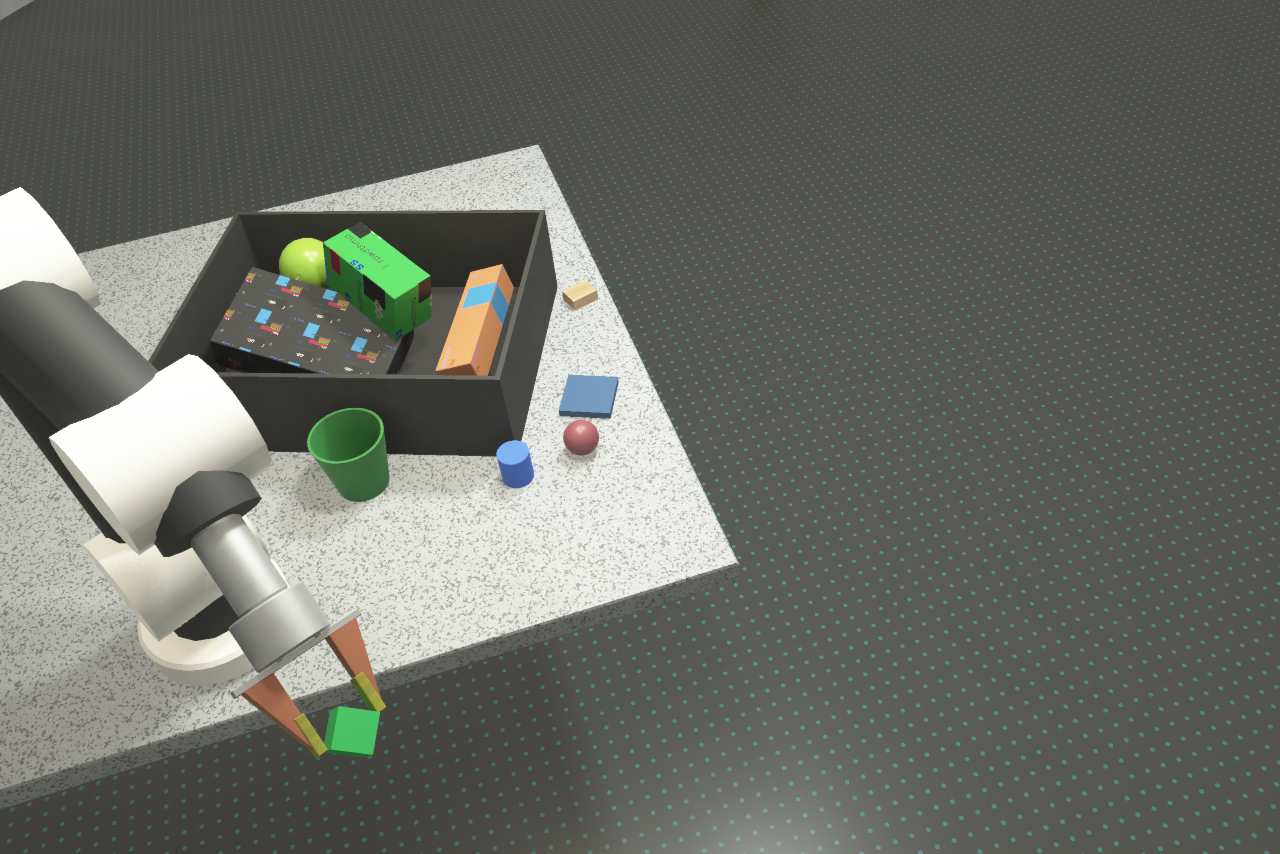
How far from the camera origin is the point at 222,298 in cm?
135.7

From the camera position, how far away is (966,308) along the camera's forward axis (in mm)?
2435

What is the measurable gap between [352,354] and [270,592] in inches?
18.64

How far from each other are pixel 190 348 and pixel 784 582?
110.3 centimetres

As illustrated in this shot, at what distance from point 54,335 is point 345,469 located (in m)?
0.360

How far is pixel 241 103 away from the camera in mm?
3327

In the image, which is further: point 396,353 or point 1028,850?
point 1028,850

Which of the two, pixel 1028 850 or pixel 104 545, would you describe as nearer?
pixel 104 545

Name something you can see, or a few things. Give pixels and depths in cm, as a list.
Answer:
- cube [351, 731]: 84.7 cm
- cup [348, 443]: 121.7 cm

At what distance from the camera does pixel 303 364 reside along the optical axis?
1.252 metres

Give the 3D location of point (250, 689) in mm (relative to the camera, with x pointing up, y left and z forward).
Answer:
(-198, 294, 831)

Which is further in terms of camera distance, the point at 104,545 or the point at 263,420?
the point at 263,420

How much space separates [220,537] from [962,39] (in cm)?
299.4

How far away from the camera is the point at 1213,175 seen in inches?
106.34

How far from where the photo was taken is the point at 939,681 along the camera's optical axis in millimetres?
1809

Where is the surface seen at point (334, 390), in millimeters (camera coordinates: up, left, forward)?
(39, 328, 1181)

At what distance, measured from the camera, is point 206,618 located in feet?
3.379

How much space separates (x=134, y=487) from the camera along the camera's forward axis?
804 mm
